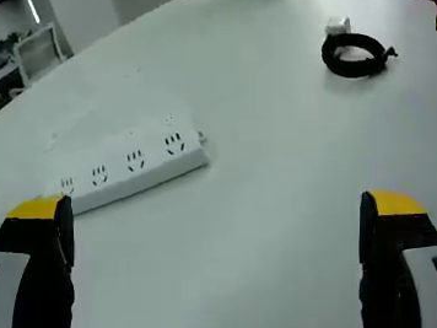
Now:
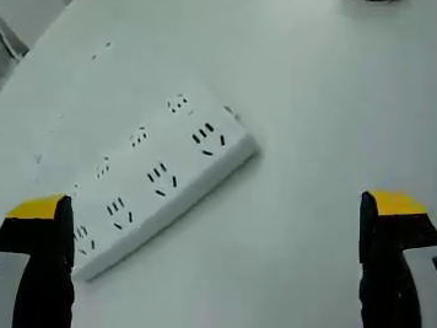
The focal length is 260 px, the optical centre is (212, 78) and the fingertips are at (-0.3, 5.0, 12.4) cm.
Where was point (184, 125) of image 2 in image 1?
[163, 131]
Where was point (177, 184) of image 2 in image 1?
[143, 167]
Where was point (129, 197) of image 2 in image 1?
[109, 166]
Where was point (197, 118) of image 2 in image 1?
[172, 128]
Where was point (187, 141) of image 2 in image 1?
[160, 141]
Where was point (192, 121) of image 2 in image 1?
[168, 129]
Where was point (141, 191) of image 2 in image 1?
[119, 164]
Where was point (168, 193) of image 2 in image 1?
[136, 171]
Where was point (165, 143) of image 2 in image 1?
[146, 139]
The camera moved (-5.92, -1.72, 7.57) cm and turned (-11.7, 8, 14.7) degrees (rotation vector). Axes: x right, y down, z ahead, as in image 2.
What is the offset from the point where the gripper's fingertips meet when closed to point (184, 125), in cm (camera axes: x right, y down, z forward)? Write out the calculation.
Same point in image 1: (163, 131)
Lens distortion: small
Without the rotation = (163, 131) rotated by (11.7, -8, -14.7) degrees = (135, 94)
Shift in x = 135 - 184 = -49 px
Pixels from centre = 135 - 212 = -77 px
Depth = (focal length · move right - pixels from centre · move ahead) / shift = (260 · (-5.92) - (-77) · 7.57) / (-49) = (-1539.2 - (-582.89)) / (-49) = -956.31 / (-49) = 19.5 cm
Right of the camera = (x - centre x) · depth / focal length = (184 - 212) · 19.5 / 260 = -2.1 cm
Down from the camera = (y - centre y) · depth / focal length = (125 - 78) · 19.5 / 260 = 3.5 cm
From the fingertips = (right, down, depth) - fingertips = (-2.1, 3.5, 19.5) - (-0.3, 5.0, 12.4) = (-1.8, -1.5, 7.1) cm
Would the fingertips close on that exact spot? no
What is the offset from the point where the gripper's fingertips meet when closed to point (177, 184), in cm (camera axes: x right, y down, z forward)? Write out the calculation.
Same point in image 1: (143, 167)
Lens distortion: small
Without the rotation = (143, 167) rotated by (11.7, -8, -14.7) degrees = (126, 132)
Shift in y = 132 - 184 = -52 px
Pixels from centre = 132 - 78 = 54 px
Depth = (focal length · move down - pixels from centre · move ahead) / shift = (260 · (-1.72) - 54 · 7.57) / (-52) = (-447.2 - 408.78) / (-52) = -855.98 / (-52) = 16.5 cm
Right of the camera ≈ -2.4 cm
Down from the camera ≈ 7.2 cm
From the fingertips = (right, down, depth) - fingertips = (-2.4, 7.2, 16.5) - (-0.3, 5.0, 12.4) = (-2.1, 2.2, 4.1) cm
Would the fingertips close on that exact spot? no
